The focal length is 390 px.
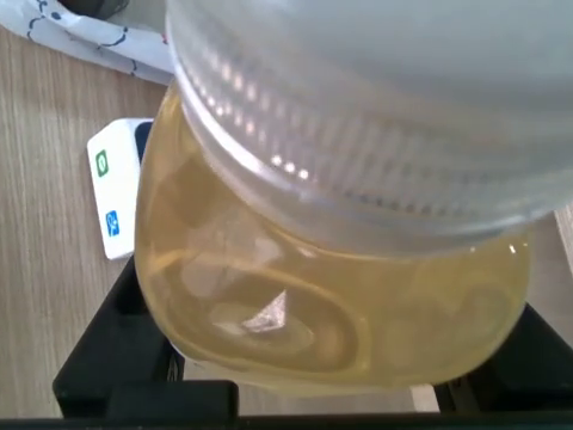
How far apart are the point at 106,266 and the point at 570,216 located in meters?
0.323

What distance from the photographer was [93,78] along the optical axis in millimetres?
314

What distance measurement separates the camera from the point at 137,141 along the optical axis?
268 mm

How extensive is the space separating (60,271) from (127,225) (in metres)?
0.060

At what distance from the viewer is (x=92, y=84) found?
0.312 meters

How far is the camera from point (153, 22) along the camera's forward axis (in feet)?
1.187

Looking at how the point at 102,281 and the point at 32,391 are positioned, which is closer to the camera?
the point at 32,391

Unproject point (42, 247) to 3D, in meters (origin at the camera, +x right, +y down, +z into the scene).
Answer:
(-0.172, 0.023, 0.262)

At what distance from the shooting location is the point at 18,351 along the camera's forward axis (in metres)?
0.240

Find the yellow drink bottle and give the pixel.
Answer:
[332, 263]

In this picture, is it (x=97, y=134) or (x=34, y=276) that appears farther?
(x=97, y=134)

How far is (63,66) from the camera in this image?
29.8cm

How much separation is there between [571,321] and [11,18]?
44.8 centimetres

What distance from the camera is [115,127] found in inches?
10.58

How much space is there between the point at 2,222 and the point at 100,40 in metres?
0.142

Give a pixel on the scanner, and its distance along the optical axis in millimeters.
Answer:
(121, 185), 267 millimeters

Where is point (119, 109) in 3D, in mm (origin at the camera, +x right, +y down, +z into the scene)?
(-144, -91, 326)

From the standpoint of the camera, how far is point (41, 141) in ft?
0.905
